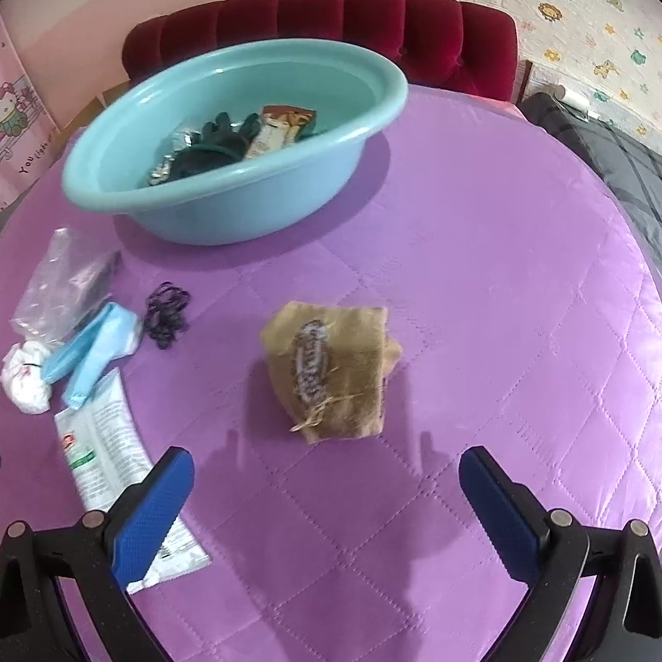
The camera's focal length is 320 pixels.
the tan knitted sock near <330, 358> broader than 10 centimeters Nope.
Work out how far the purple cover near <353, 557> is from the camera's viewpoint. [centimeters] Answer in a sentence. The purple cover near <353, 557> has a depth from the camera of 15.3 centimeters.
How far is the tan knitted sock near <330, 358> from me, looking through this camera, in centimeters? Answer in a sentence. Seen from the camera, the tan knitted sock near <330, 358> lies at a depth of 15.6 centimeters.
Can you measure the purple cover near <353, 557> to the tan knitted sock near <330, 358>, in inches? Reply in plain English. Straight-line distance, the purple cover near <353, 557> to the tan knitted sock near <330, 358>: 4.3 inches.
